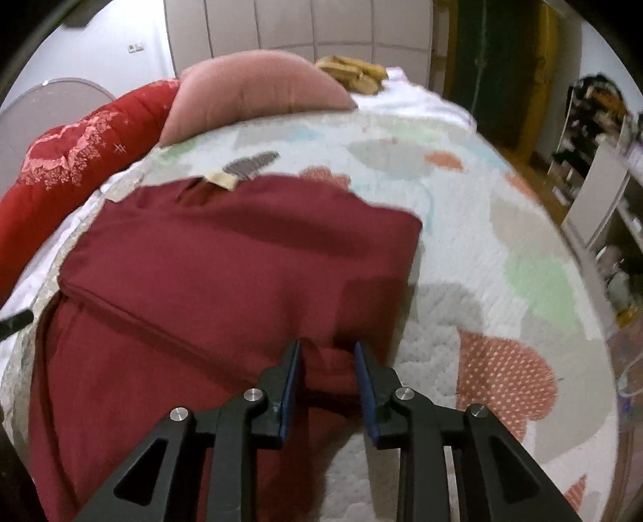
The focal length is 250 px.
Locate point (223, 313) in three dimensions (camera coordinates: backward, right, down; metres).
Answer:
(-0.134, -0.057, 0.016)

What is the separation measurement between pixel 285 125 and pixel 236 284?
363 millimetres

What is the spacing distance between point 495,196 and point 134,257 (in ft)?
1.251

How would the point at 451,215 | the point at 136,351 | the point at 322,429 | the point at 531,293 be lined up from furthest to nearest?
the point at 451,215
the point at 531,293
the point at 136,351
the point at 322,429

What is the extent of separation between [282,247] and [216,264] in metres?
0.047

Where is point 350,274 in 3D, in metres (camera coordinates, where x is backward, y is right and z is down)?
(-0.145, 0.016, -0.006)

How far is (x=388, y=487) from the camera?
9.2 cm

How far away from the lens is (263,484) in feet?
0.283

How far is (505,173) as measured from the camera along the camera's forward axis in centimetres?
27.1

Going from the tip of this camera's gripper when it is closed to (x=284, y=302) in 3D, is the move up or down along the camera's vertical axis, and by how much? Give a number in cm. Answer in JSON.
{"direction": "up", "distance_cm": 2.7}

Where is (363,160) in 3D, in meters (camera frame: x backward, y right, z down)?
(-0.272, 0.048, -0.152)

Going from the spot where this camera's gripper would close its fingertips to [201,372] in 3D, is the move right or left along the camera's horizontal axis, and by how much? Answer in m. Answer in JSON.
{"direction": "left", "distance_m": 0.071}

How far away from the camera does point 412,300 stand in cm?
15.9

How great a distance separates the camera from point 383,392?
8.1 cm

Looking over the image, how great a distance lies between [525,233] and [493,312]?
126mm

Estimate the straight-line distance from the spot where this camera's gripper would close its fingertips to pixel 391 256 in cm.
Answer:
7.2

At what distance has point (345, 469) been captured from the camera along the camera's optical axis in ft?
0.330

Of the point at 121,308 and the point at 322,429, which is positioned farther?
the point at 121,308

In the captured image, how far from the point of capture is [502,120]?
1751 millimetres

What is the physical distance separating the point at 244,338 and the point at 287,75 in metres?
0.506

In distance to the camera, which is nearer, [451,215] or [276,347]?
[276,347]

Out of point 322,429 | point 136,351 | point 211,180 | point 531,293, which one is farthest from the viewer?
point 211,180

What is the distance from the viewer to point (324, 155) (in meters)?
0.286

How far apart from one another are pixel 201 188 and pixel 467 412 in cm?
28.9

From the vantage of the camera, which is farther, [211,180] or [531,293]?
[211,180]

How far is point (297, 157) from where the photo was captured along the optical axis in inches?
11.42

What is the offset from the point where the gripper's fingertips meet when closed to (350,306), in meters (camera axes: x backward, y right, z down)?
(-0.002, 0.013, -0.025)
